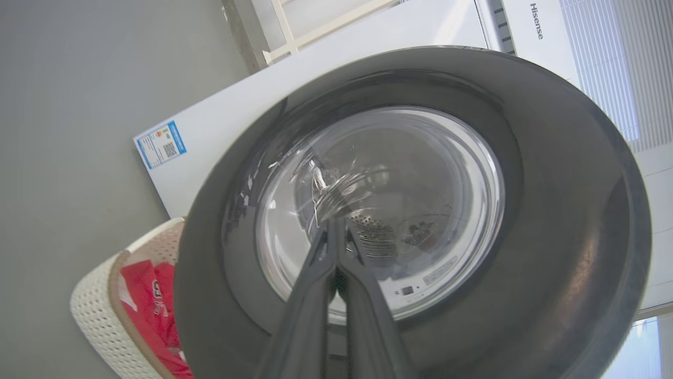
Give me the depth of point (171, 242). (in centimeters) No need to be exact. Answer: around 45 centimeters
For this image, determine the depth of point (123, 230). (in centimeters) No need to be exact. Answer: around 49 centimeters
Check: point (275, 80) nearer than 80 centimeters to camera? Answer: yes
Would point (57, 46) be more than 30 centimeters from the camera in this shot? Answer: yes
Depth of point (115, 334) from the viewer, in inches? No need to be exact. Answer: around 13 inches
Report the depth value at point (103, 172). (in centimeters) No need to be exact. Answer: around 49 centimeters
